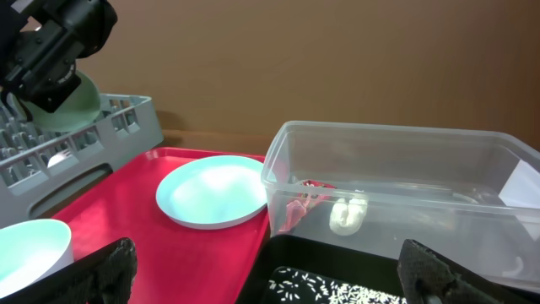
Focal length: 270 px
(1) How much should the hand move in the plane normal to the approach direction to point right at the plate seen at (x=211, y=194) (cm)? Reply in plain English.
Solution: In the gripper's frame, pointing the fingers straight at the plate seen at (x=211, y=194) calls for a shift of 9.1 centimetres to the left and 17.3 centimetres down.
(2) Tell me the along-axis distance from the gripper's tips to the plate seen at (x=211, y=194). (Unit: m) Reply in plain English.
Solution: In the pointing direction, the distance still to close between the jaws and the plate seen at (x=211, y=194) is 0.296 metres.
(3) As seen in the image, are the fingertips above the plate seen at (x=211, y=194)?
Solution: No.
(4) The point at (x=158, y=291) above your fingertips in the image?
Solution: No.
